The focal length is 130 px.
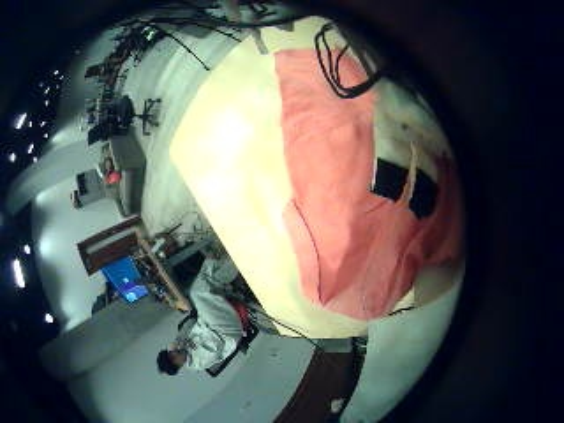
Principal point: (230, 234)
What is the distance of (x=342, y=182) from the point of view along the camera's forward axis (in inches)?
4.58

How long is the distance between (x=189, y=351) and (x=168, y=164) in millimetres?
2299

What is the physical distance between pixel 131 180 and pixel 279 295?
317.7 cm

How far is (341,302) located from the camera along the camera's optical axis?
0.18 meters

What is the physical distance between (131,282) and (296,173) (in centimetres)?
189.7

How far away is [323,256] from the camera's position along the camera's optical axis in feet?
0.58

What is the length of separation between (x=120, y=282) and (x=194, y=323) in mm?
991

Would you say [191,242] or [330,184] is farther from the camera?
[191,242]

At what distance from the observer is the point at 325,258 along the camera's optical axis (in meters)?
0.17

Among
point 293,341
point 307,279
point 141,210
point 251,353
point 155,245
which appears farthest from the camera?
point 141,210

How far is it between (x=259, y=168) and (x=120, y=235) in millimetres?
4565

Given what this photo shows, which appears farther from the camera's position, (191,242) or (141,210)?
(141,210)

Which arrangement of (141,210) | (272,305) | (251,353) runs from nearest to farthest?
(272,305) → (251,353) → (141,210)

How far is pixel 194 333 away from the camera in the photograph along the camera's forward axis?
102.4 cm

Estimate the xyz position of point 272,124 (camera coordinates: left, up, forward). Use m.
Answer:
(-0.070, 0.187, 0.175)

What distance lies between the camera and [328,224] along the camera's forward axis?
15.5 cm

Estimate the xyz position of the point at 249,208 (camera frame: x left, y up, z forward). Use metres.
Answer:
(-0.041, 0.056, 0.282)

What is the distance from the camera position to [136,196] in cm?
281.4

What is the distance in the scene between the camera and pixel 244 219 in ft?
0.99

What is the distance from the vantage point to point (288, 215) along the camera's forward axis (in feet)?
0.67

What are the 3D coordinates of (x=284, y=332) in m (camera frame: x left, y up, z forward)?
(-0.195, -0.354, 0.386)

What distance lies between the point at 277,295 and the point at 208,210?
12.11 inches

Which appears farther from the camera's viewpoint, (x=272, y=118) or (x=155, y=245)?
(x=155, y=245)
